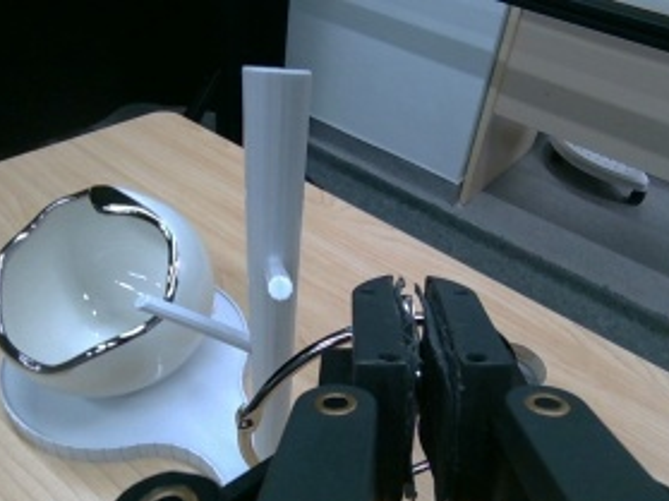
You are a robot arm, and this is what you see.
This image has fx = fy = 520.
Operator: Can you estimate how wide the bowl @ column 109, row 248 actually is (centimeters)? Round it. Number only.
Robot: 13
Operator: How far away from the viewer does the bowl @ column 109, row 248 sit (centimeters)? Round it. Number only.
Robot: 36
